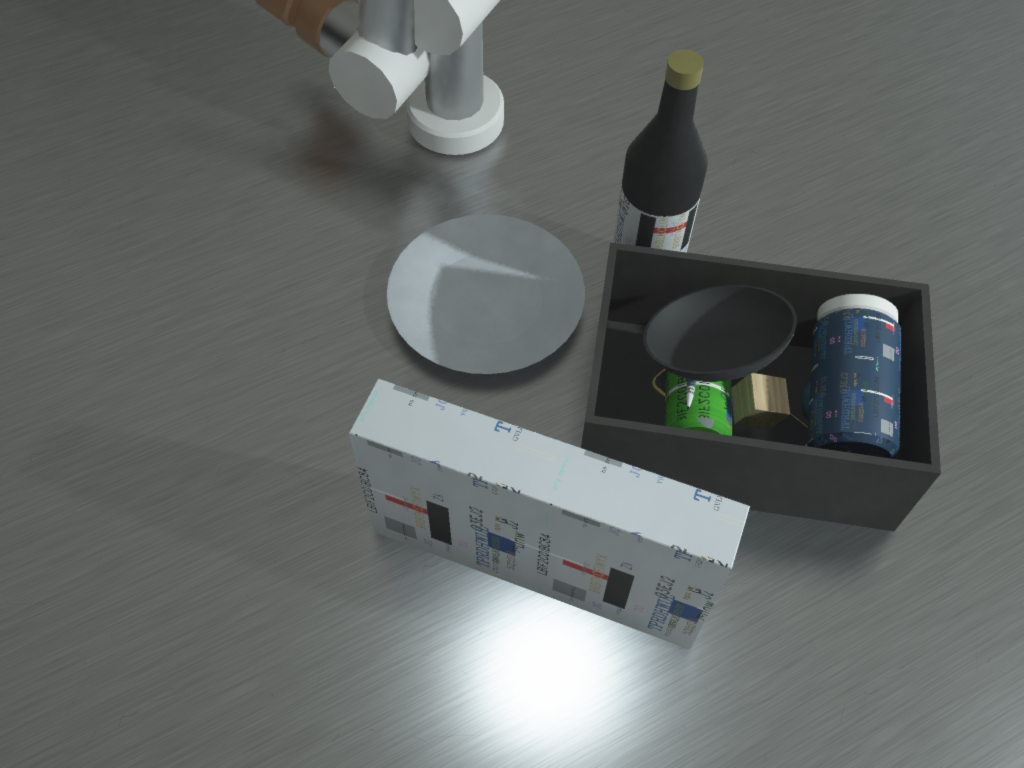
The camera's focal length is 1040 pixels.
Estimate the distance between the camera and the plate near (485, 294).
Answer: Approximately 110.3 centimeters.
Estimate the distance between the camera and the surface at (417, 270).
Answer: Approximately 111.0 centimeters.
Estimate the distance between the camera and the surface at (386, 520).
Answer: Approximately 92.7 centimeters.
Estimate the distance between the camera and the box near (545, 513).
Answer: Approximately 78.8 centimeters.
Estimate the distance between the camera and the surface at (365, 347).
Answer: Approximately 107.1 centimeters.
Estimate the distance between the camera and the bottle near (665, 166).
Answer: Approximately 92.9 centimeters.
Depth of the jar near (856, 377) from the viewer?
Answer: 90.3 centimeters, roughly.
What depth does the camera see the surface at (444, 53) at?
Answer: Approximately 109.0 centimeters.
